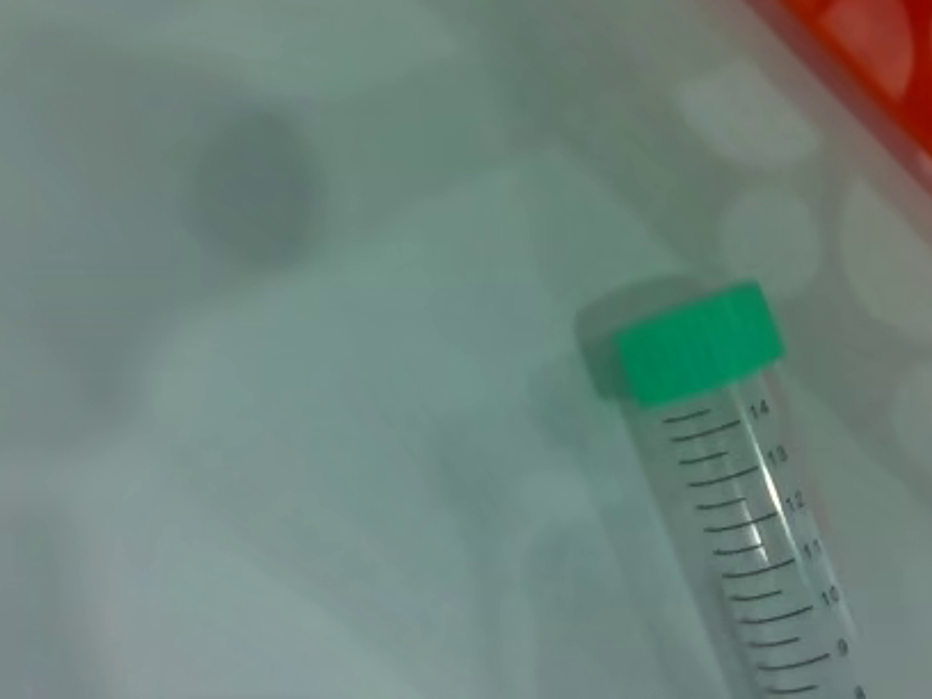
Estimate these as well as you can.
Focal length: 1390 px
Do you know how wide the green cap at (695, 348) is?
1.2 cm, roughly.
Guess the length of the green cap at (695, 348).
Looks like 2.1 cm.
Report the depth value at the green cap at (695, 348).
Depth: 17.8 cm.
